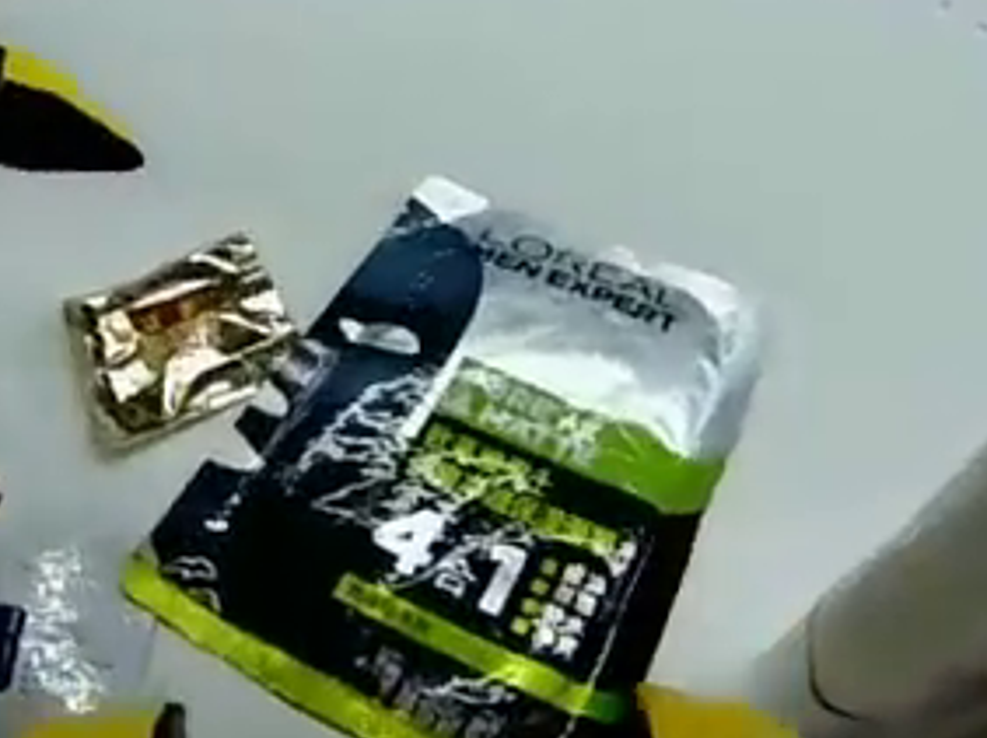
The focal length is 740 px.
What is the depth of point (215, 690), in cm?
14.5
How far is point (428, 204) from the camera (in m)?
0.236
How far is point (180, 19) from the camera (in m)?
0.340
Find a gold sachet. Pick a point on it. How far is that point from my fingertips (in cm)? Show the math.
Where the fingertips would meet: pixel (466, 672), depth ≈ 12.8 cm
Gold sachet: pixel (176, 330), depth ≈ 20.8 cm
Ahead = object depth − fingertip depth = 20.8 − 12.8 = 8.0 cm
Right of the fingertips ≈ -7.8 cm
Down from the fingertips ≈ -6.7 cm
Straight-line distance = √(ahead² + right² + down²) = √(8.0² + (-7.8)² + (-6.7)²) = 13.0 cm
